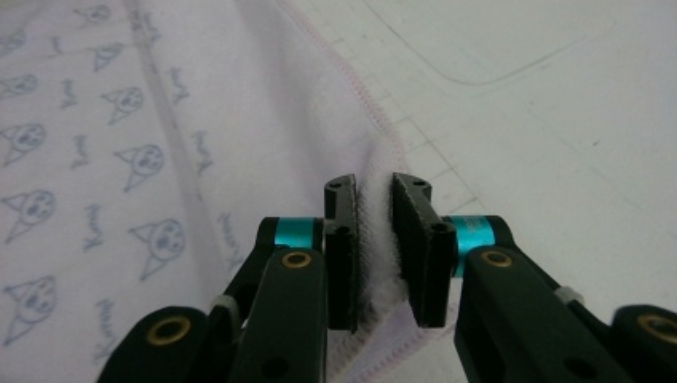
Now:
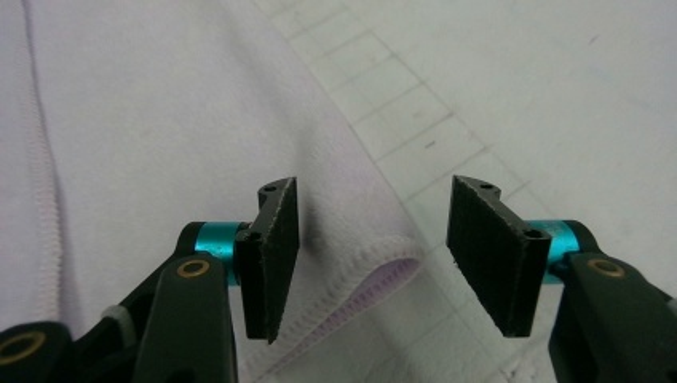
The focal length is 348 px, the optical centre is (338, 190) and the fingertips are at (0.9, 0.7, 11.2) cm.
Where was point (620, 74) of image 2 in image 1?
[617, 176]
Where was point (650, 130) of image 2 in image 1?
[640, 228]
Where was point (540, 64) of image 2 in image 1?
[550, 161]
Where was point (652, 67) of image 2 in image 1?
[644, 172]
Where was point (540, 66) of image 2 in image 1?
[550, 162]
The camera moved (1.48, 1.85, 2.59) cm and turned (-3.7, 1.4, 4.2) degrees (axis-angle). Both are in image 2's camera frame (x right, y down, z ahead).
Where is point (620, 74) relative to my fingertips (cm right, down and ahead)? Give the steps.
In image 1: (617, 176)
Lens distortion: small
Without the rotation = (617, 176) rotated by (3.7, -1.4, -4.2) degrees = (602, 134)
Disparity in y = 134 - 74 = 60 px
Pixels from centre = 134 - 190 = -56 px
Depth = (focal length * move down - pixels from centre * move ahead) / disparity = (348 * 1.85 - (-56) * 2.59) / 60 = (643.8 - (-145.04)) / 60 = 788.84 / 60 = 13.1 cm
Right of the camera = (x - centre x) * depth / focal length = (620 - 338) * 13.1 / 348 = 10.6 cm
Down from the camera = (y - centre y) * depth / focal length = (74 - 190) * 13.1 / 348 = -4.4 cm
From the fingertips = (right, down, depth) - fingertips = (10.6, -4.4, 13.1) - (0.9, 0.7, 11.2) = (9.7, -5.1, 1.9) cm
Between the fingers? no
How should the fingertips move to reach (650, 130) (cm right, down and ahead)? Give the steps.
In image 1: (640, 228)
Lens distortion: small
Without the rotation = (640, 228) rotated by (3.7, -1.4, -4.2) degrees = (626, 184)
Disparity in y = 184 - 130 = 54 px
Pixels from centre = 184 - 190 = -6 px
Depth = (focal length * move down - pixels from centre * move ahead) / disparity = (348 * 1.85 - (-6) * 2.59) / 54 = (643.8 - (-15.54)) / 54 = 659.34 / 54 = 12.2 cm
Right of the camera ~ 11.1 cm
Down from the camera ~ -2.2 cm
From the fingertips = (right, down, depth) - fingertips = (11.1, -2.2, 12.2) - (0.9, 0.7, 11.2) = (10.2, -2.9, 1.0) cm
Between the fingers? no
